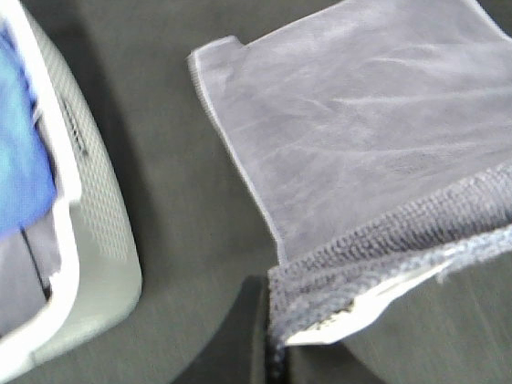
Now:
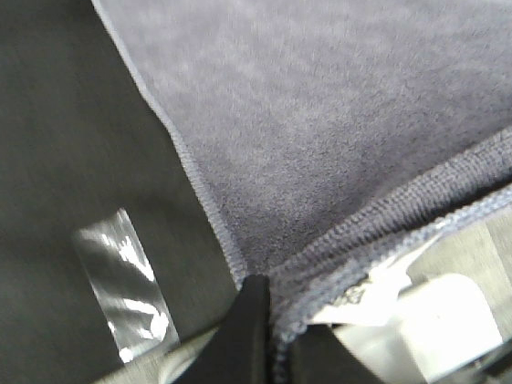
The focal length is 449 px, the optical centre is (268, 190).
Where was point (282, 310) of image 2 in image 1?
on the gripper
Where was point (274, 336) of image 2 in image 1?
on the gripper
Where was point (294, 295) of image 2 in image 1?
on the gripper
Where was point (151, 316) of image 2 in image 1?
out of view
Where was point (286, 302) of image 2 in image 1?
on the gripper
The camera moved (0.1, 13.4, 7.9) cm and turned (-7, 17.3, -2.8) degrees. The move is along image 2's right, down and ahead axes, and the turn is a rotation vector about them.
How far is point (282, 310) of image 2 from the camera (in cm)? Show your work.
Same point in image 1: it moves with the camera, so can't triangulate
Estimated depth ≈ 9.6 cm
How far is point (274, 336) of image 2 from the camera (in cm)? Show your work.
Same point in image 1: it moves with the camera, so can't triangulate
Estimated depth ≈ 9.1 cm
